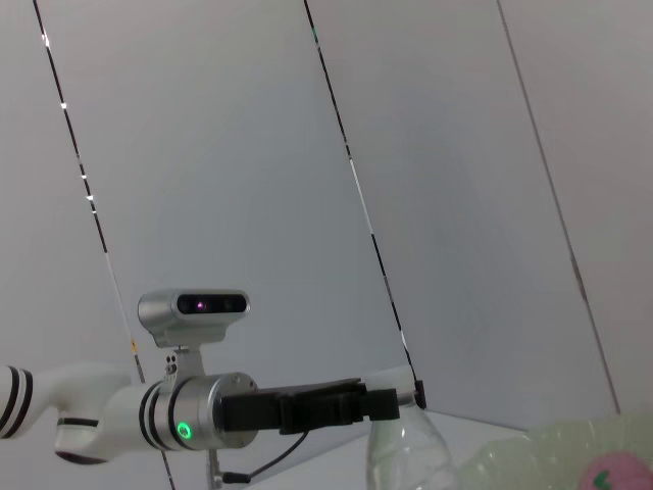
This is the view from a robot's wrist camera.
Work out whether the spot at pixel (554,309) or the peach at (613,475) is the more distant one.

The spot at pixel (554,309) is further away.

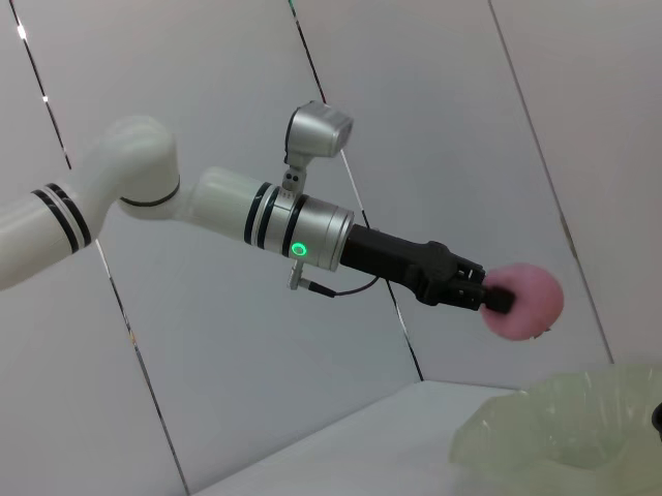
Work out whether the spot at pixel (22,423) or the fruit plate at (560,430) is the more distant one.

The spot at pixel (22,423) is further away.

